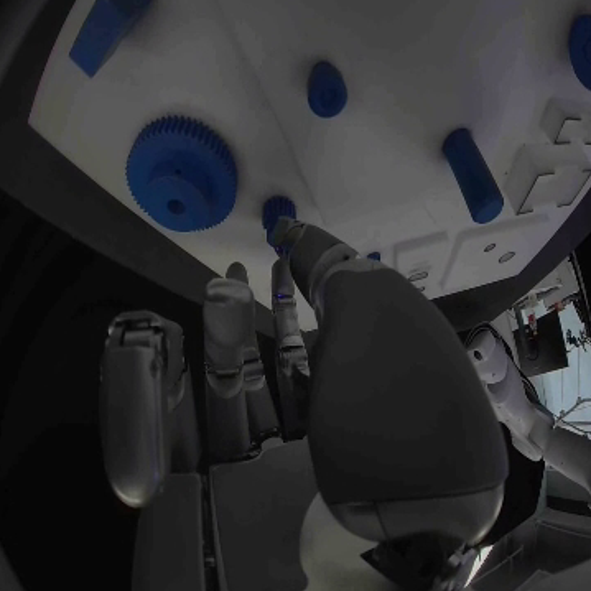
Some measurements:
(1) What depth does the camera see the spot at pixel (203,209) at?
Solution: around 0.111 metres
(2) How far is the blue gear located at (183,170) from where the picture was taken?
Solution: around 0.093 metres
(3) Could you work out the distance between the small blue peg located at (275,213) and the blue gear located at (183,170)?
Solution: around 0.057 metres
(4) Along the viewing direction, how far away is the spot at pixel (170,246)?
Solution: around 0.164 metres
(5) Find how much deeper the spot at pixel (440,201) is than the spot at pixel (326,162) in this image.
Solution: around 0.037 metres
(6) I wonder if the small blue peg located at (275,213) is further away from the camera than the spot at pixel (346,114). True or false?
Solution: true
